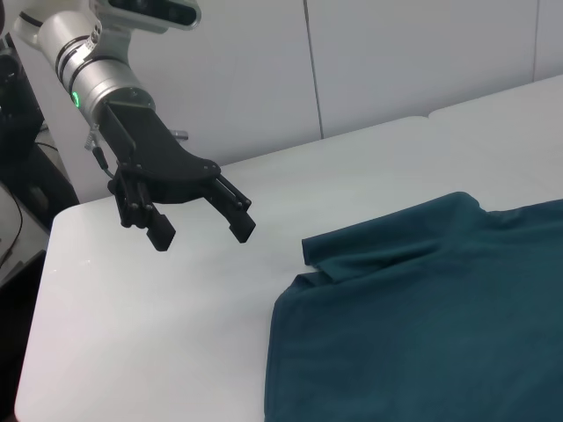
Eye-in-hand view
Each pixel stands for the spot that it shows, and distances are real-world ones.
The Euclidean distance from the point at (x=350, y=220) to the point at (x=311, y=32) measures 0.308 m.
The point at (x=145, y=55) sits 0.738 m from the camera.
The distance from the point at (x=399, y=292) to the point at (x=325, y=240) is 0.104 m.
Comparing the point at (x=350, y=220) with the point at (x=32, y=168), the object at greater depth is the point at (x=32, y=168).
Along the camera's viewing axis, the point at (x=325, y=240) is 0.571 m out.
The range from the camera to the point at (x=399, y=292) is 0.505 m.
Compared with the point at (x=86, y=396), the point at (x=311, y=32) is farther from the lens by 0.308 m.
